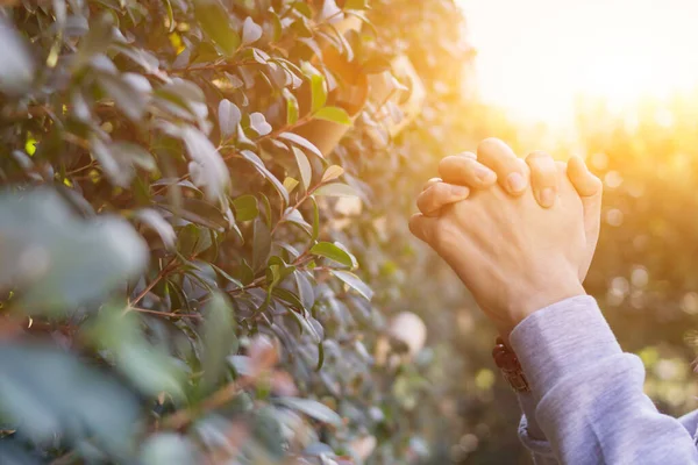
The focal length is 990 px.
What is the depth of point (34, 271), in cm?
34.1
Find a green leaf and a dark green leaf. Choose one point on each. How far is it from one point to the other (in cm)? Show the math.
Green leaf: at (136, 352), depth ≈ 37.1 cm
Dark green leaf: at (218, 338), depth ≈ 40.3 cm
Gap in the image plane ≈ 2.6 cm
Depth gap = 40.3 − 37.1 = 3.2 cm
Total distance = √(gap in the image plane² + depth gap²) = √(2.6² + 3.2²) = 4.1 cm
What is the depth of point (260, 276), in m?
0.594
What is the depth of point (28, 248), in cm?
34.1
